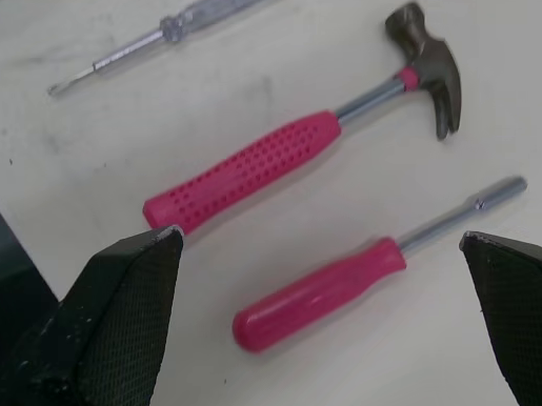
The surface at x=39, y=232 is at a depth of 19.2 centimeters.
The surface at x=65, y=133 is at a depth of 20.0 centimeters.
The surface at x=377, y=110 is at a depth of 21.7 centimeters.
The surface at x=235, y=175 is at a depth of 19.0 centimeters.
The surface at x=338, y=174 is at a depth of 20.9 centimeters.
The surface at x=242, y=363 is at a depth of 18.9 centimeters.
